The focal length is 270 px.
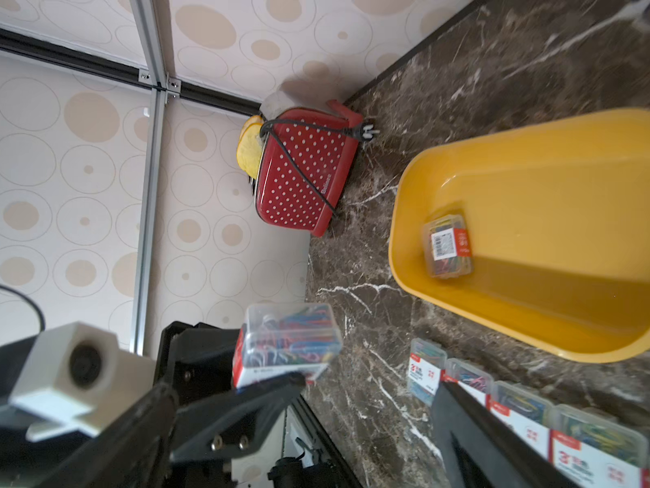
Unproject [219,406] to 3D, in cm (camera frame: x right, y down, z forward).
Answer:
(-5.9, 8.4, 14.9)

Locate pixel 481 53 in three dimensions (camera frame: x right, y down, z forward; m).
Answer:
(0.195, -0.224, 0.358)

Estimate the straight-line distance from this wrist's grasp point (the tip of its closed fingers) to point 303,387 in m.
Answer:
0.066

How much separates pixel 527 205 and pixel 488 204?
41 millimetres

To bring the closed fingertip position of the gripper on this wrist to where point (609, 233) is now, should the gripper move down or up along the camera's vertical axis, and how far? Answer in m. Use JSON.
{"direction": "up", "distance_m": 0.058}

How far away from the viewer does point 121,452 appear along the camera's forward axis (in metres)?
0.066

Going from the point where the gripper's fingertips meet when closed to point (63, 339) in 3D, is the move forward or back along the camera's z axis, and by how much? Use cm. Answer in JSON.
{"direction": "forward", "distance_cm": 2.3}

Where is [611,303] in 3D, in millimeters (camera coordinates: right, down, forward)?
(229, 45, 238)

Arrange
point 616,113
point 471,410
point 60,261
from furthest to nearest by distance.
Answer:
point 60,261, point 616,113, point 471,410

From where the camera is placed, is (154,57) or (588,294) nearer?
(588,294)

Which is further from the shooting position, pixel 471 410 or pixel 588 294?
pixel 588 294

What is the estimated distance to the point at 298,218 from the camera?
62.6cm

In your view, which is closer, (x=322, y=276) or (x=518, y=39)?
(x=518, y=39)

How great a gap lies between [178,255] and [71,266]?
0.738 ft

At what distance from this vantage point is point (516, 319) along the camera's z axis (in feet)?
0.871

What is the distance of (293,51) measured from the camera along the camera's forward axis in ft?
1.751

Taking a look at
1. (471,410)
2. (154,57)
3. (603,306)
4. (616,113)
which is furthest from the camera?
(154,57)

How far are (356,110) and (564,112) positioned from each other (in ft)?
1.297

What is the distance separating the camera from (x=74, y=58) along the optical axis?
1.791ft

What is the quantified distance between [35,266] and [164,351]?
2.075 feet

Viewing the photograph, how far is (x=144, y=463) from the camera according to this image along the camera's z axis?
0.077 metres

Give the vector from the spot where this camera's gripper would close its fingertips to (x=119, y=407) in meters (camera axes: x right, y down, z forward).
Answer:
(-0.109, 0.035, 0.049)

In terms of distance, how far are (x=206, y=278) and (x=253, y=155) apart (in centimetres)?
35.6

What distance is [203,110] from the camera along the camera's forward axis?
69.5 centimetres

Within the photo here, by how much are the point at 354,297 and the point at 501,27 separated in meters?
0.436

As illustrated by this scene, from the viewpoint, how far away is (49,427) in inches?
4.76

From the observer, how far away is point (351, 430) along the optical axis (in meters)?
0.541
